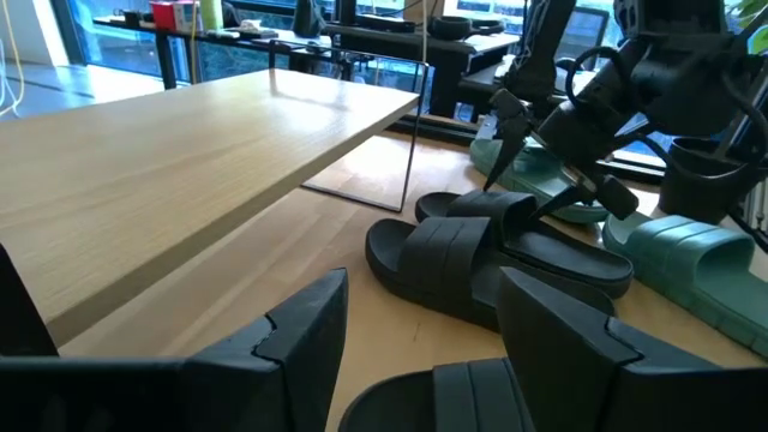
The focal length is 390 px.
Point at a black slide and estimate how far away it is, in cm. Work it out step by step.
Pixel: (543, 246)
Edges: (437, 192), (632, 271)
Span in pixels = sqrt((632 - 437)^2 + (271 - 192)^2) = 210 px
True span: about 23.8 cm
Distance = focal length * true span / span in pixels = 390 * 23.8 / 210 = 44.2 cm
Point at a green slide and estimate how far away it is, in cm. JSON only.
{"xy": [689, 256], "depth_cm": 38.4}
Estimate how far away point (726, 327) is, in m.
0.35
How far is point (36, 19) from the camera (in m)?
3.56
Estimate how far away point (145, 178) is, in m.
0.20
